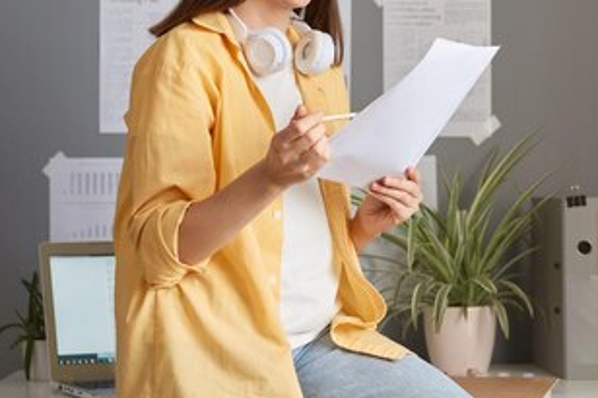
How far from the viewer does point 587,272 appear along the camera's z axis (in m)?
2.38

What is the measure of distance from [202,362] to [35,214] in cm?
99

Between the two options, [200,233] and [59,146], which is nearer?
[200,233]

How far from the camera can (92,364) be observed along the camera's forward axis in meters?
2.34

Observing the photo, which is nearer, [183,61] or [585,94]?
[183,61]

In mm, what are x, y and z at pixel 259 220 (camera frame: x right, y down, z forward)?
(-54, 29, 1820)

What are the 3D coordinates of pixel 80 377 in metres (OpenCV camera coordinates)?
(-0.38, 0.31, 2.33)

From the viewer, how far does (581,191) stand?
8.73ft

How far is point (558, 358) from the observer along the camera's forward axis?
95.8 inches

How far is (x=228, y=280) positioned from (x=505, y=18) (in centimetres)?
110

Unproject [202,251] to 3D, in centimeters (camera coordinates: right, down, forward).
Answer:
(-12, 7, 171)

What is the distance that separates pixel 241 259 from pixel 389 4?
3.30ft

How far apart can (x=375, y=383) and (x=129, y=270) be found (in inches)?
15.0

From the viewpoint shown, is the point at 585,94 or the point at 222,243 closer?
the point at 222,243

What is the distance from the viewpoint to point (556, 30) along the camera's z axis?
8.70ft

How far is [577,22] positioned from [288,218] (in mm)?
1014

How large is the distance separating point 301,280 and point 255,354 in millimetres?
189

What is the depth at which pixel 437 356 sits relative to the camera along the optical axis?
8.04 feet

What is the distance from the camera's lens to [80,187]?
2627 mm

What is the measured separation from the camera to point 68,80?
2627mm

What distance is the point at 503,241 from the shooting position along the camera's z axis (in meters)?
2.54
